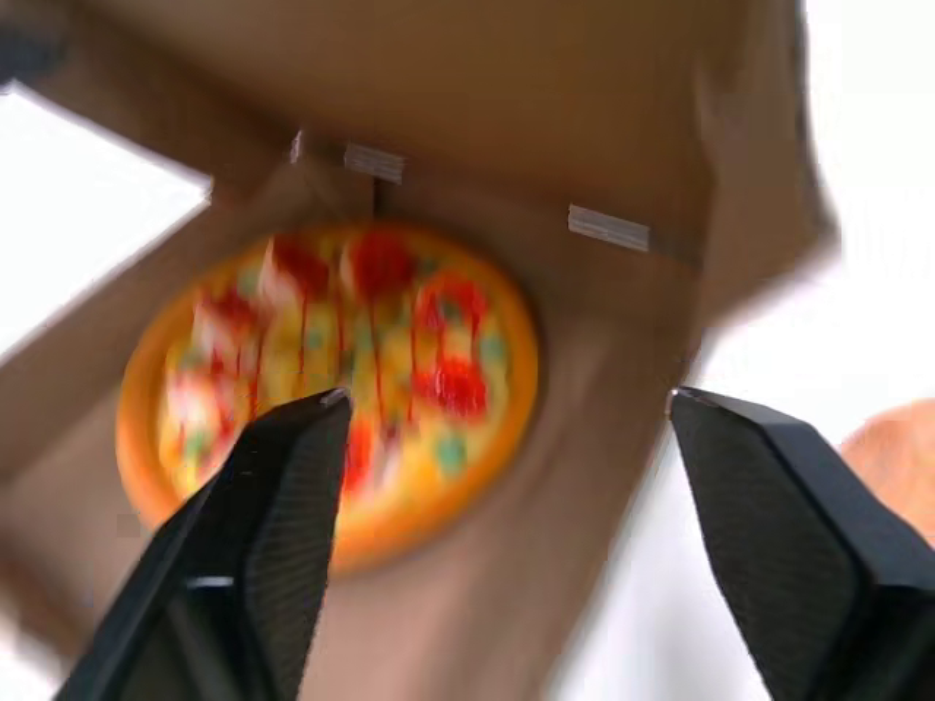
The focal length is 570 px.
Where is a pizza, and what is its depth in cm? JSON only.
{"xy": [377, 310], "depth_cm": 22.8}
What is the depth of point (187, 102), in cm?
23.7
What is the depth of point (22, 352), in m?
0.237
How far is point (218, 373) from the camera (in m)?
0.219
